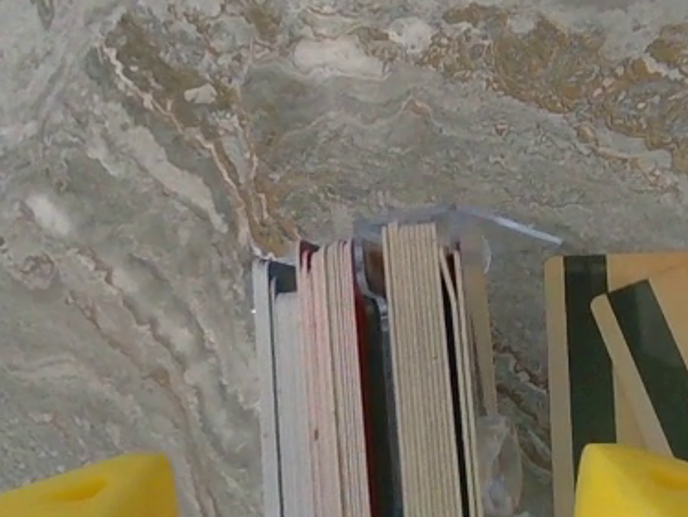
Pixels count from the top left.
<question>What's the additional depth of point column 263, row 13 compared with point column 451, row 346?</question>
<answer>14.4 cm</answer>
<question>the depth at the stacks near column 376, row 431?</question>
<answer>13.7 cm</answer>
<question>distance from camera to point column 604, row 184?</question>
<answer>21.4 cm</answer>
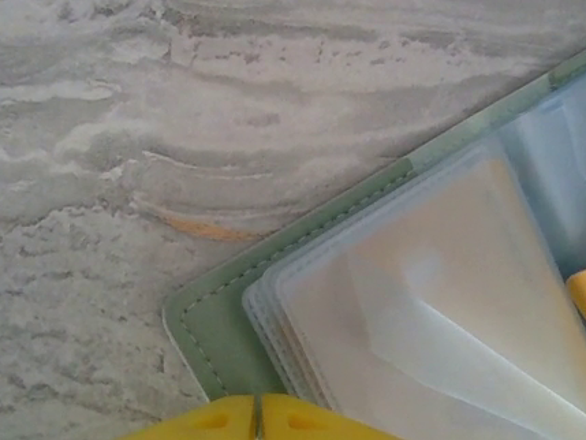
<question>What's the additional depth of the holder near column 209, row 331 compared with point column 215, row 433?</question>
<answer>2.2 cm</answer>
<question>the depth at point column 450, row 33?</question>
<answer>12.2 cm</answer>
<question>distance from camera to point column 6, row 10?</question>
<answer>8.7 cm</answer>
